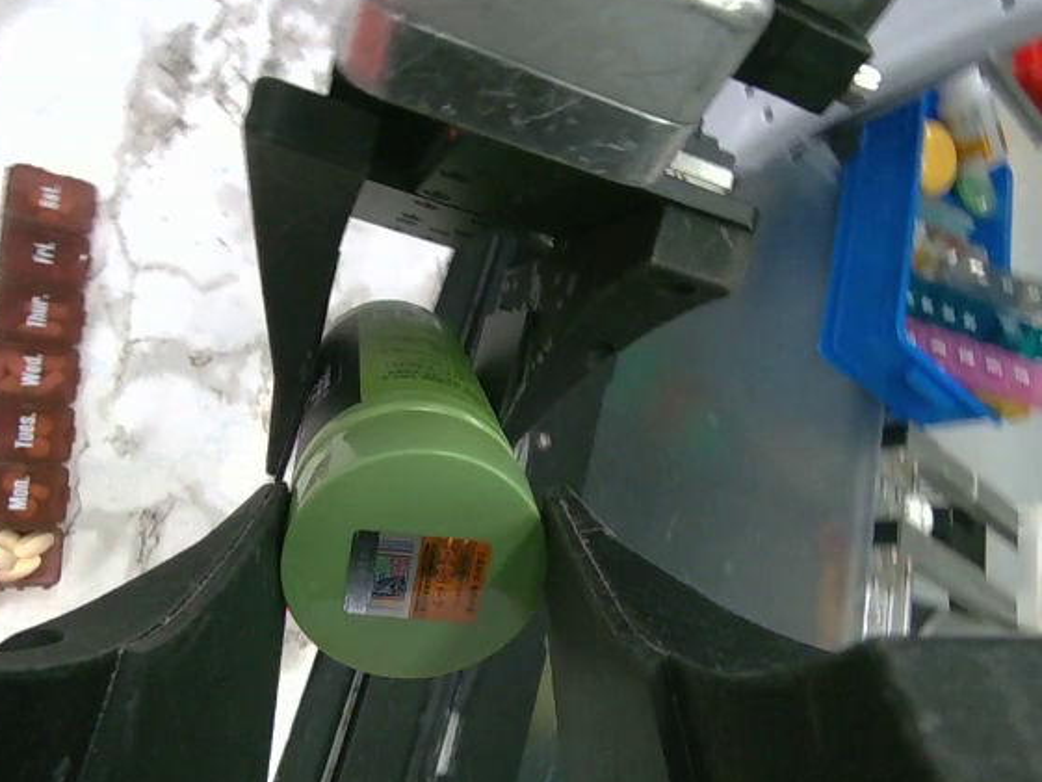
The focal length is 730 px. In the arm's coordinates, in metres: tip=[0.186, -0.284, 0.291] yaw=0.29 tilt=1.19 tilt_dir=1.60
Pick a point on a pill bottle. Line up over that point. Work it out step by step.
Pill bottle: at (413, 547)
Going straight down, the gripper lands at: (421, 503)
Offset right in the image: about -0.009 m
Offset up in the image: about -0.010 m
Image right, in the arm's axes = (cos(yaw), sin(yaw)) = (cos(0.29), sin(0.29)) = (0.958, 0.286)
Image up, in the arm's axes = (-sin(yaw), cos(yaw)) = (-0.286, 0.958)
Move = offset right * image right + offset up * image up = -0.009 * (0.958, 0.286) + (-0.010) * (-0.286, 0.958) = (-0.006, -0.012) m
New position = tip + move = (0.186, -0.284) + (-0.006, -0.012) = (0.180, -0.296) m
Length of the move = sqrt((-0.006)^2 + (-0.012)^2) = 0.013 m
Lined up already (within 0.02 m)? 0.013 < 0.02, so yes
